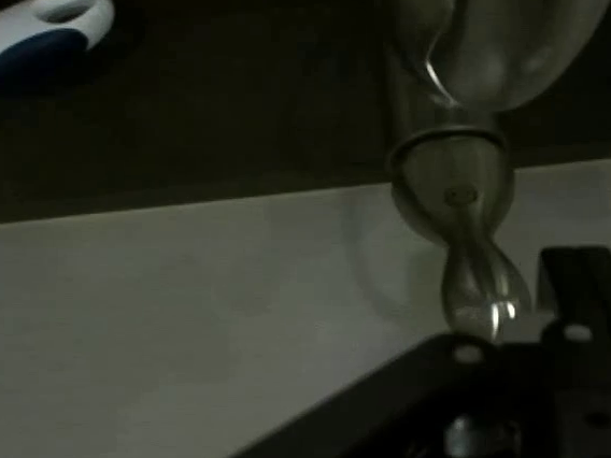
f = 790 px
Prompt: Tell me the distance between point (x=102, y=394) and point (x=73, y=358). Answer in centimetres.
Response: About 2.4 centimetres apart.

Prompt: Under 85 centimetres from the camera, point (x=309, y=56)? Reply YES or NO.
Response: YES

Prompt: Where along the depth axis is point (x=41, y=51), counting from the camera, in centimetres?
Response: Looks like 38.8 centimetres.

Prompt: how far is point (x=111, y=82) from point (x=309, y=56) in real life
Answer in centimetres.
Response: Straight line: 10.6 centimetres.

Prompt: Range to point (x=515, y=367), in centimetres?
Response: I'd estimate 12.3 centimetres.

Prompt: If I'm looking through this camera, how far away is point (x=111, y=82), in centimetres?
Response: About 44.4 centimetres from the camera.

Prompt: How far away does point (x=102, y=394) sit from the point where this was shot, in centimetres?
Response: That's 42.8 centimetres.

